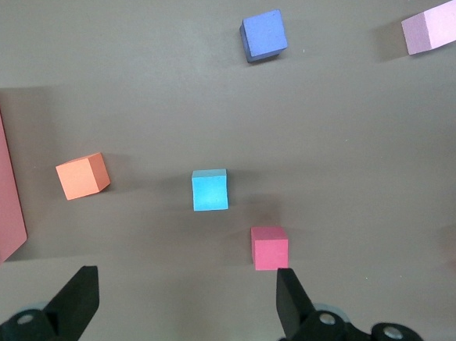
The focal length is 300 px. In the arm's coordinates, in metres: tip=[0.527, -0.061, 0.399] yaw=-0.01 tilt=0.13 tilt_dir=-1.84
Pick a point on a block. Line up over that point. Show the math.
Block: pixel (83, 175)
Going straight down, the gripper lands at: (209, 148)
Error right in the picture ≈ -0.214 m
Error up in the picture ≈ -0.034 m
Picture right, in the arm's axes = (cos(yaw), sin(yaw)) = (cos(-0.01), sin(-0.01)) = (1.000, -0.010)
Picture up, in the arm's axes = (-sin(yaw), cos(yaw)) = (0.010, 1.000)
Move = error right * picture right + error up * picture up = -0.214 * (1.000, -0.010) + (-0.034) * (0.010, 1.000) = (-0.214, -0.032) m
New position = tip + move = (0.527, -0.061) + (-0.214, -0.032) = (0.313, -0.093) m
Distance to move = sqrt((-0.214)^2 + (-0.032)^2) = 0.216 m
Lined up before moving (within 0.02 m)? 0.216 >= 0.02, so no
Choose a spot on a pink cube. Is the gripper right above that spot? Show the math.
Pink cube: pixel (269, 240)
Going straight down, the gripper lands at: (209, 148)
Error right in the picture ≈ 0.103 m
Error up in the picture ≈ -0.153 m
Picture right, in the arm's axes = (cos(yaw), sin(yaw)) = (cos(-0.01), sin(-0.01)) = (1.000, -0.010)
Picture up, in the arm's axes = (-sin(yaw), cos(yaw)) = (0.010, 1.000)
Move = error right * picture right + error up * picture up = 0.103 * (1.000, -0.010) + (-0.153) * (0.010, 1.000) = (0.101, -0.154) m
New position = tip + move = (0.527, -0.061) + (0.101, -0.154) = (0.628, -0.215) m
Distance to move = sqrt(0.101^2 + (-0.154)^2) = 0.184 m
Lined up (within 0.02 m)? 0.184 >= 0.02, so no
